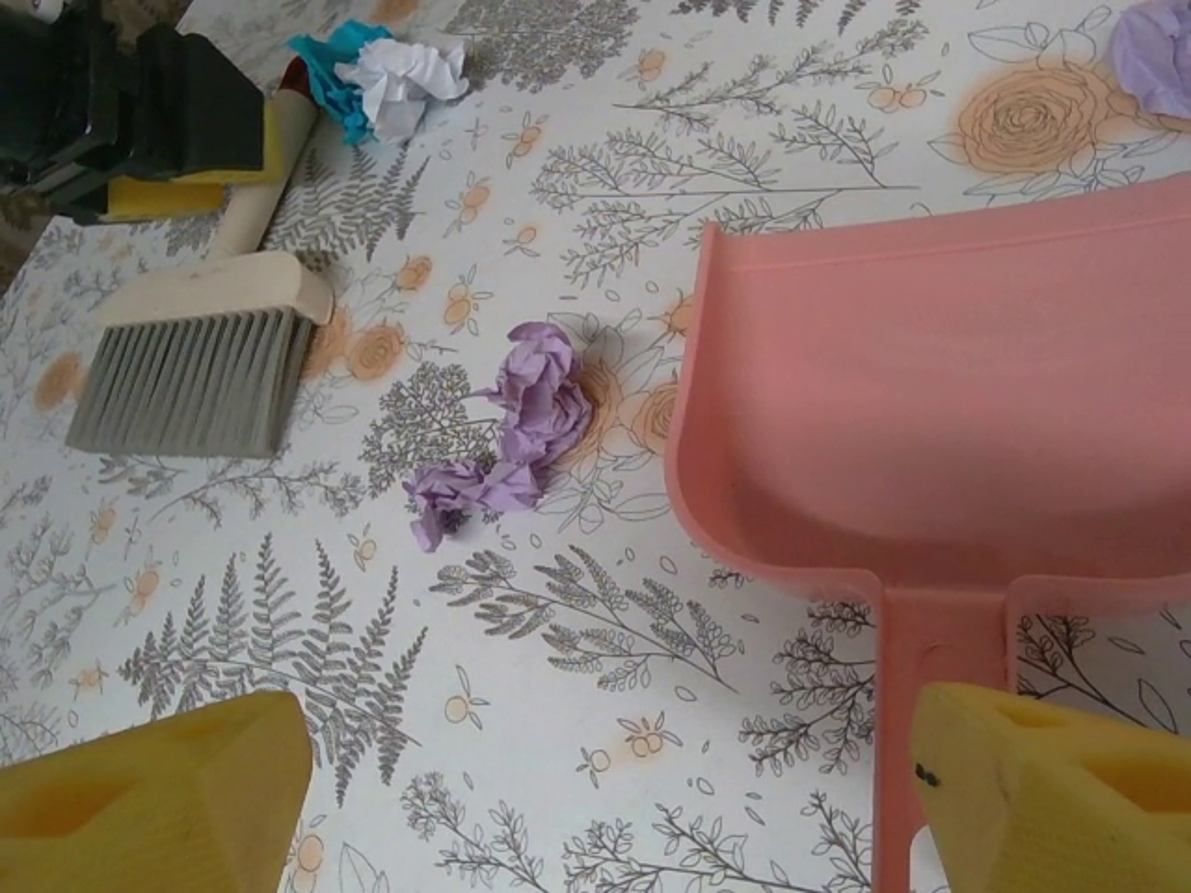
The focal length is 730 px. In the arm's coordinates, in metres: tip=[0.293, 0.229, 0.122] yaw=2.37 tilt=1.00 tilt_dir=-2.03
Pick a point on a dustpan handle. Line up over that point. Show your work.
Dustpan handle: at (912, 648)
Spot straight below the gripper: (796, 770)
Offset right in the image ≈ 0.034 m
Offset up in the image ≈ 0.021 m
Image right, in the arm's axes = (cos(yaw), sin(yaw)) = (cos(2.37), sin(2.37)) = (-0.717, 0.697)
Image up, in the arm's axes = (-sin(yaw), cos(yaw)) = (-0.697, -0.717)
Move = offset right * image right + offset up * image up = 0.034 * (-0.717, 0.697) + 0.021 * (-0.697, -0.717) = (-0.039, 0.009) m
Target = tip + move = (0.293, 0.229) + (-0.039, 0.009) = (0.254, 0.238) m
Length of the move = sqrt((-0.039)^2 + 0.009^2) = 0.040 m
Lined up before the move (within 0.02 m)? 0.040 >= 0.02, so no
